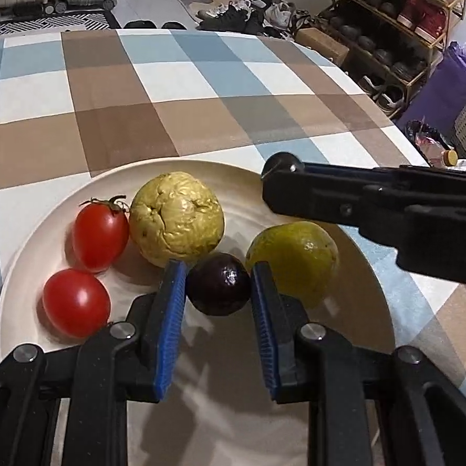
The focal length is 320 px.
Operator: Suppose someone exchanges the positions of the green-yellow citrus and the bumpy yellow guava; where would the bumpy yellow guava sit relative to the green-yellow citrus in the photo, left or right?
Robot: right
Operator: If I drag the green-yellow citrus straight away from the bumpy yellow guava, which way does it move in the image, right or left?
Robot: right
